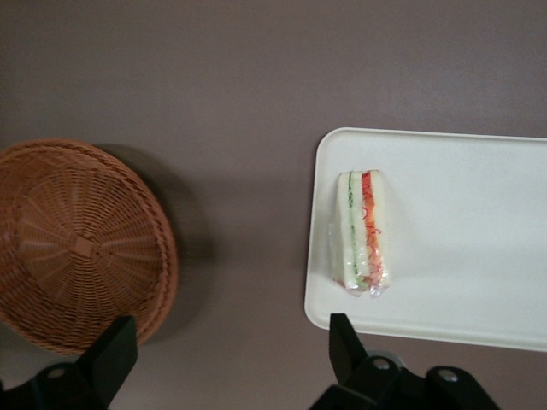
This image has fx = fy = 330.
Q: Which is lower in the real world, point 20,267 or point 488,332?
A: Point 488,332.
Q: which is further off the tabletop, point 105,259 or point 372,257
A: Point 372,257.
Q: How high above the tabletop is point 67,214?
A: 1.8 centimetres.
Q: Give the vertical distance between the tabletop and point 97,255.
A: 1.8 centimetres.
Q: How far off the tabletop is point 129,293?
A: 1.6 centimetres.
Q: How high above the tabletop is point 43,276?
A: 1.7 centimetres.
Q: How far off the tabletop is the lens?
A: 42.3 centimetres.
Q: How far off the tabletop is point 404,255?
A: 0.0 centimetres.
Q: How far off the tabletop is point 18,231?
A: 1.7 centimetres.
